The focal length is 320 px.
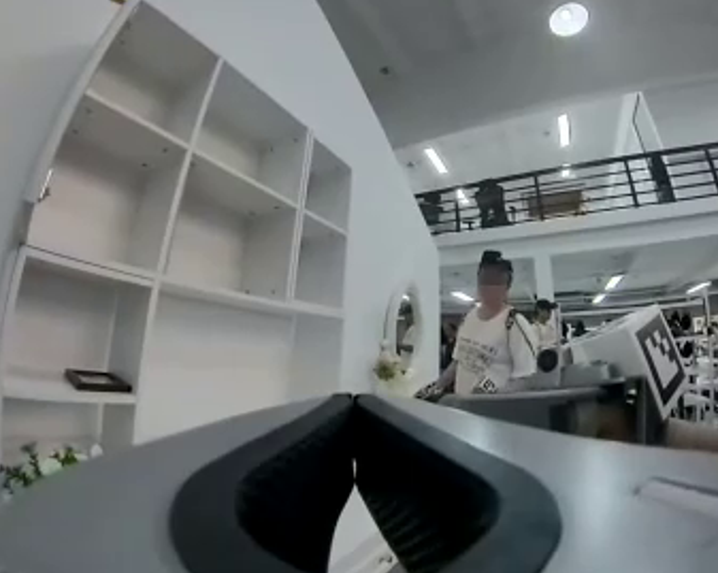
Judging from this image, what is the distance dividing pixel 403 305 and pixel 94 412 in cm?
183.8

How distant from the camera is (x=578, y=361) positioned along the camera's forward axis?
21.9 centimetres

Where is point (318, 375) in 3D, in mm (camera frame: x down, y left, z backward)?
(352, 156, -1250)

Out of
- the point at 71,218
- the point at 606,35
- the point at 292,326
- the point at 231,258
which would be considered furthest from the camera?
the point at 606,35

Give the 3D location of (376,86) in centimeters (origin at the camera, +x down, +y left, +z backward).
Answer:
(-364.6, -33.3, -518.0)

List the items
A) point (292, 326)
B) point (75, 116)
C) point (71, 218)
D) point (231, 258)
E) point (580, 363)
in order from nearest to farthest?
point (580, 363), point (75, 116), point (71, 218), point (231, 258), point (292, 326)

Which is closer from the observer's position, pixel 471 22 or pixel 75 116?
pixel 75 116

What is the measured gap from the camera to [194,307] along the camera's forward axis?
95.7 centimetres

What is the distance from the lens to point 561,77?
4.189 m

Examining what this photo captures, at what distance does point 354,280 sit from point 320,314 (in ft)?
2.168

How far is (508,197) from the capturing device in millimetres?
4843

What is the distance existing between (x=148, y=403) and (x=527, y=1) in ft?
19.328

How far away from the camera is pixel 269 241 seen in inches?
41.04

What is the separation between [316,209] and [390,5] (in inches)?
176.54

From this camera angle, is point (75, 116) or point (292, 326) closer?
point (75, 116)

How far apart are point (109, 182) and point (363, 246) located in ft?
4.420

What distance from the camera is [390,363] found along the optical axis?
1815 mm

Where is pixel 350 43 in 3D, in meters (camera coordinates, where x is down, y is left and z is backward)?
(-3.926, 0.120, -4.336)

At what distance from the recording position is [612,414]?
6.33 inches

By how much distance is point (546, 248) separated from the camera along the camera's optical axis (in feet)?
13.320

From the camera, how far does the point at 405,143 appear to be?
5.665 m

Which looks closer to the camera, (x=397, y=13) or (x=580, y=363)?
(x=580, y=363)

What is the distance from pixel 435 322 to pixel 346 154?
170.3cm
